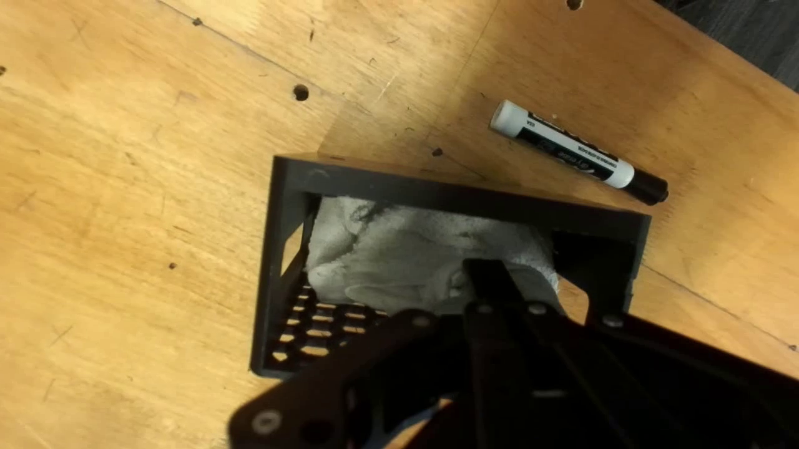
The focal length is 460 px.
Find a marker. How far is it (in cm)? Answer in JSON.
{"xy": [517, 123], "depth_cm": 26.9}
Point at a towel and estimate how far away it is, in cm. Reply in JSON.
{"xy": [389, 250], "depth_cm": 20.3}
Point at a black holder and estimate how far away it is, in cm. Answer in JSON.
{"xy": [581, 226], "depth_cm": 15.6}
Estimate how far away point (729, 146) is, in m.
0.30
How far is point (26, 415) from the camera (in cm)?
29.5
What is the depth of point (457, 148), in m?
0.29
